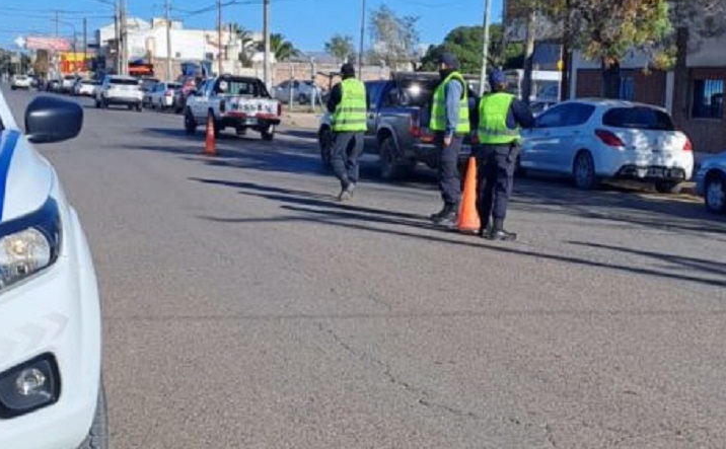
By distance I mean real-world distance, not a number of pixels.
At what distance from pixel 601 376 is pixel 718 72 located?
21.9m

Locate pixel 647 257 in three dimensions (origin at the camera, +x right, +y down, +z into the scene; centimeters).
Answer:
(280, 33, 1052)

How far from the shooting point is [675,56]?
23301mm

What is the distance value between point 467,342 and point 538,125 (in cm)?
1359

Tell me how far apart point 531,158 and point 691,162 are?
3.03m

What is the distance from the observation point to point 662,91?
28.0 meters

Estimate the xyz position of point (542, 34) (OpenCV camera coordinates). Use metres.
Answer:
(4.28, -4.51, 25.37)

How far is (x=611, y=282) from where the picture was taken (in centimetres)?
909

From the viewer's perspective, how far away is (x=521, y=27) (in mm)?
24571

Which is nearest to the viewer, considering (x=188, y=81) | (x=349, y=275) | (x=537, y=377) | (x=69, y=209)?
(x=69, y=209)

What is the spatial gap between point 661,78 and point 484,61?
5.18 meters

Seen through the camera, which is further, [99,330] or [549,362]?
[549,362]

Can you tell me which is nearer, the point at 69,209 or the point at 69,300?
the point at 69,300

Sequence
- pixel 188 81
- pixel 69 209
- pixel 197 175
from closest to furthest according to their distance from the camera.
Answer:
pixel 69 209, pixel 197 175, pixel 188 81

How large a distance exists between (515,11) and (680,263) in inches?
469

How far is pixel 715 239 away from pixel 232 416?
332 inches

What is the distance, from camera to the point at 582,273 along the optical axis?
31.2 ft

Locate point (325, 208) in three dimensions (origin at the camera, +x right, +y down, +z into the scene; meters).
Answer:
(-0.48, -0.21, 13.97)

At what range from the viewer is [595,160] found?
18.0m

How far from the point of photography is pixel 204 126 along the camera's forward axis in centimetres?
3288

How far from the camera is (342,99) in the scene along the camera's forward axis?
14403 millimetres

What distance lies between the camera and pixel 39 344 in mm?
3348

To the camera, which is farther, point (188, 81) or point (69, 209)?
point (188, 81)
